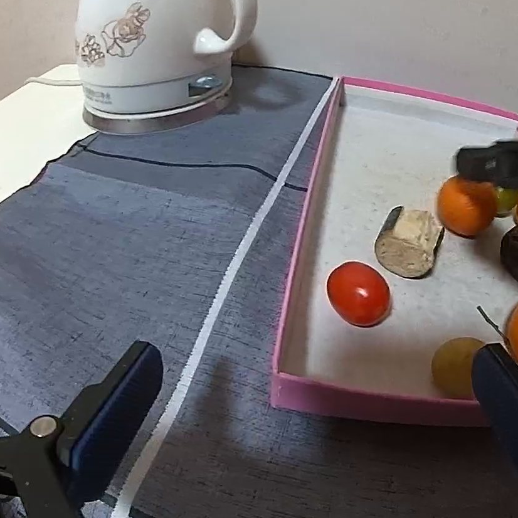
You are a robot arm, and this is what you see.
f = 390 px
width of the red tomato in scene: 3.1 centimeters.
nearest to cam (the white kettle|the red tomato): The red tomato.
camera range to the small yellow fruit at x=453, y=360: 14.6 centimeters.
